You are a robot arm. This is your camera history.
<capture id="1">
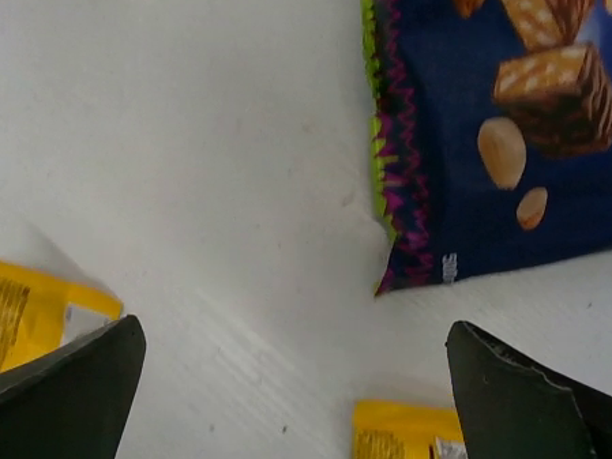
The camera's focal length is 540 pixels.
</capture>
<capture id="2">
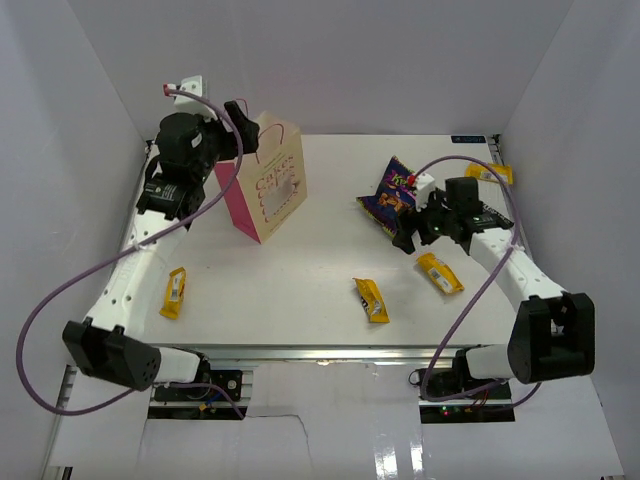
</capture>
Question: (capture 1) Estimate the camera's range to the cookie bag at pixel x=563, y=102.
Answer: 7.6in

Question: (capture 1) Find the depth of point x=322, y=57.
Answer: 10.4in

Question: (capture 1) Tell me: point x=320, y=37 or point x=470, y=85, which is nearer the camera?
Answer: point x=470, y=85

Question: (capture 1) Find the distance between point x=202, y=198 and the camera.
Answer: 10.6in

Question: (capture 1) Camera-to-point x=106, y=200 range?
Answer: 10.8in

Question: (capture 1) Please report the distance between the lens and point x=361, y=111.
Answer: 10.3in

